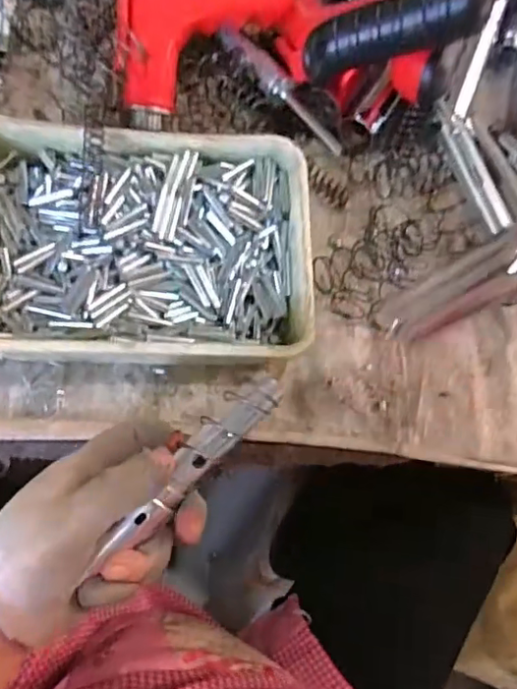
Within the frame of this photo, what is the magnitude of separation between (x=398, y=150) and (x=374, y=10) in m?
0.092

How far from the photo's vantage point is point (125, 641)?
419 mm

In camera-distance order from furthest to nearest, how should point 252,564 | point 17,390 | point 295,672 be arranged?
point 252,564 → point 295,672 → point 17,390

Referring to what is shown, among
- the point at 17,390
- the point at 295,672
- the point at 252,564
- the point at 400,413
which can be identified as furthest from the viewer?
the point at 252,564

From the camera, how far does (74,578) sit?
246mm

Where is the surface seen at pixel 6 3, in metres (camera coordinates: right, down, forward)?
(-0.163, -0.208, 0.402)

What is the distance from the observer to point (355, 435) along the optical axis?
0.361m

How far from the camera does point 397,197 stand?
1.414 feet

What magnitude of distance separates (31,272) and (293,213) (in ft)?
0.525

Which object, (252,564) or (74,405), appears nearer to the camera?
(74,405)

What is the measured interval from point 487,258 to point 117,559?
0.220m

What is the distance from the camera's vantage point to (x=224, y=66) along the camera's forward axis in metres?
0.412

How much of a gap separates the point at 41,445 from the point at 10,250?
0.114 m

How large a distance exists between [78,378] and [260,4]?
263 millimetres

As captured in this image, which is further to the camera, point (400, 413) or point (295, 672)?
point (295, 672)

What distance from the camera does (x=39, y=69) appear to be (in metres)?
0.408

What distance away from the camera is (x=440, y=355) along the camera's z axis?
398 mm

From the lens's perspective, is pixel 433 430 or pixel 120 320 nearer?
pixel 120 320

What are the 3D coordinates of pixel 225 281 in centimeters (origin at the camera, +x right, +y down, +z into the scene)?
(-2.2, -3.2, 35.8)

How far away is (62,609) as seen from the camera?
247 millimetres

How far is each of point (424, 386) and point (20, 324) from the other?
257mm

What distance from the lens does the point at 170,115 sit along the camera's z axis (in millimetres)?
398

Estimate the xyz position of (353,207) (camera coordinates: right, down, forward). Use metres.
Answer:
(0.064, -0.086, 0.426)
